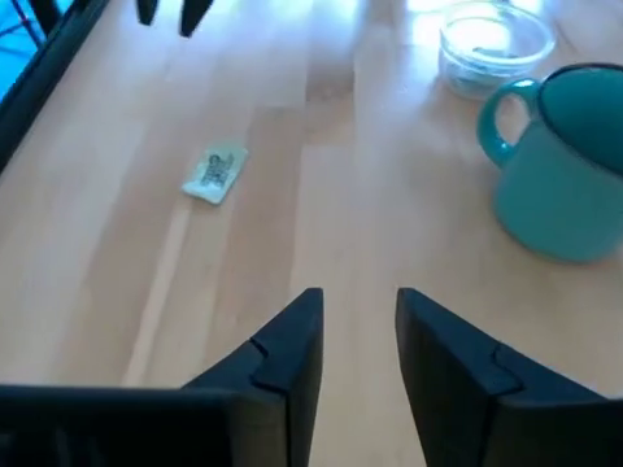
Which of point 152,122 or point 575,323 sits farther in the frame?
point 152,122

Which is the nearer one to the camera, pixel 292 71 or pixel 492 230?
pixel 492 230

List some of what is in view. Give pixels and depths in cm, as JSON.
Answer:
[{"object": "teal mug", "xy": [598, 164], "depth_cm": 23.5}]

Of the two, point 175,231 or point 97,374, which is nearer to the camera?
point 97,374

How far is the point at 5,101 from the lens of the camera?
1.194ft

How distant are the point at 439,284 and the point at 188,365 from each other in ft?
0.58

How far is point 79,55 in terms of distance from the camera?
1.442ft

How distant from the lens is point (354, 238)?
1.045 ft

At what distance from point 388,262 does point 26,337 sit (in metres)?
0.24

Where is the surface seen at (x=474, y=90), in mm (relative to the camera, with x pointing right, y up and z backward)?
(162, 142, -417)

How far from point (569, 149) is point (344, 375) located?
0.615ft

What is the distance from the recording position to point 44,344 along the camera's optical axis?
10.17 inches

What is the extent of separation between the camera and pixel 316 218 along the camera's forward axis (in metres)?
0.33

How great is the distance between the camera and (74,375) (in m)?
0.25

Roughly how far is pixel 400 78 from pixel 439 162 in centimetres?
12.4

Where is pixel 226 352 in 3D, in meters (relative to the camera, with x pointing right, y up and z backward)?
(-0.053, -0.074, -0.262)

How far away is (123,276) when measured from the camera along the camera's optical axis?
0.29 metres

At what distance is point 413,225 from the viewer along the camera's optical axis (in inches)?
12.91
